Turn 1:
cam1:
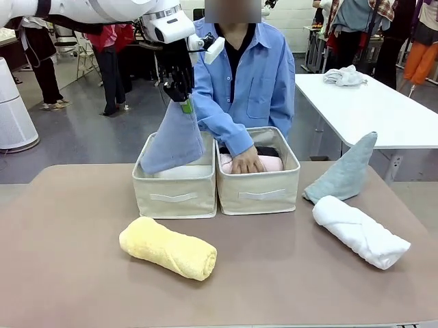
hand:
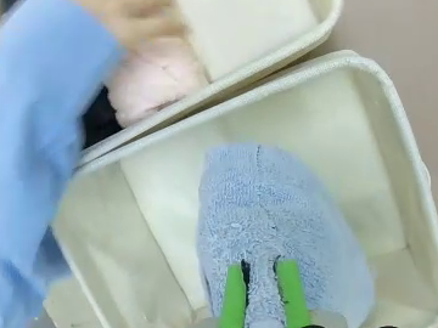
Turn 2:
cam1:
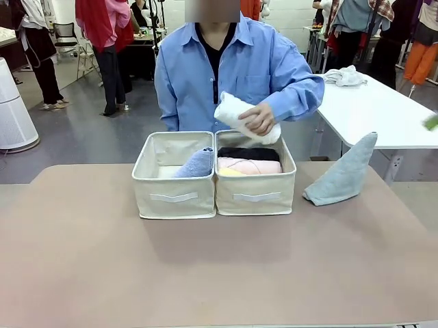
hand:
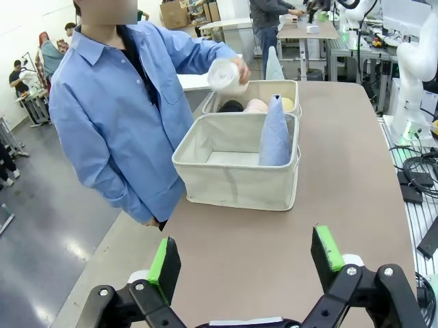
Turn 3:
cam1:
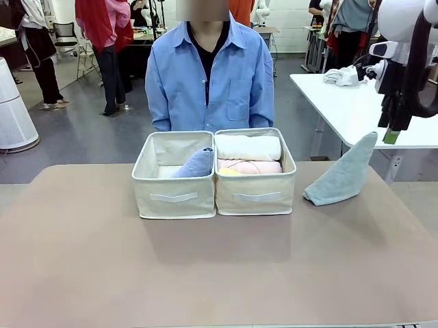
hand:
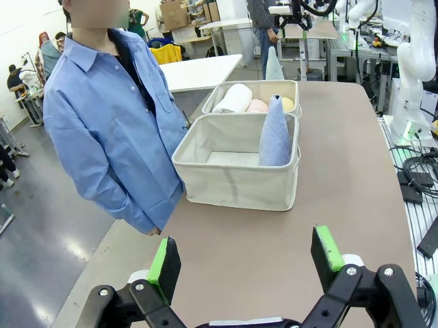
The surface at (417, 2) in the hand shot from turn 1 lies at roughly 37.1cm from the camera.
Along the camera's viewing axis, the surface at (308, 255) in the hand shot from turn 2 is 47.0cm out.
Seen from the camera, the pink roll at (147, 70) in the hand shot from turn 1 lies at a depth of 34.2cm.
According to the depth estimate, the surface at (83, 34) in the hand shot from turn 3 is 44.8cm from the camera.
